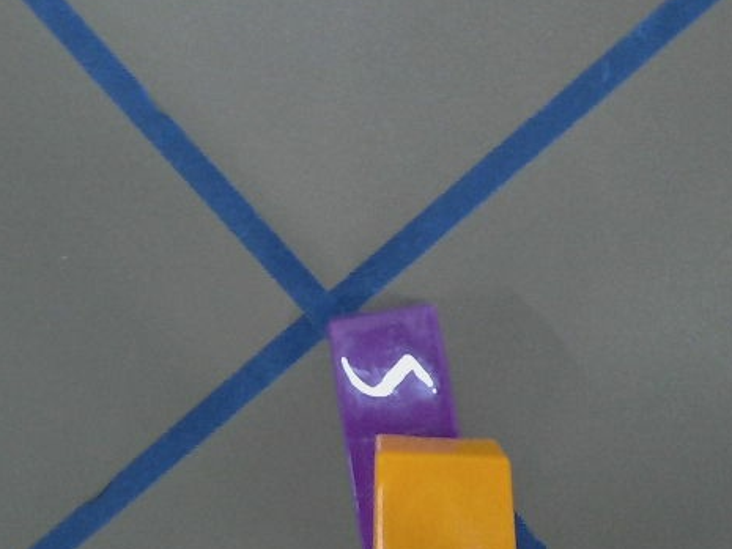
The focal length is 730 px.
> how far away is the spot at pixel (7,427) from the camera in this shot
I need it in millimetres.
Around 274mm.
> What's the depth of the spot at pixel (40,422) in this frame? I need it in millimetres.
Close to 273mm.
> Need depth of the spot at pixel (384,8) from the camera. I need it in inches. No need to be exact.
Its depth is about 10in.
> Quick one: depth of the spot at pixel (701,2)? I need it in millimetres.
259mm.
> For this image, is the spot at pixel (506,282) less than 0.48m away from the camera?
yep
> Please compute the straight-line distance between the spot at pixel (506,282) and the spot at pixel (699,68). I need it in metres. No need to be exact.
About 0.10m apart.
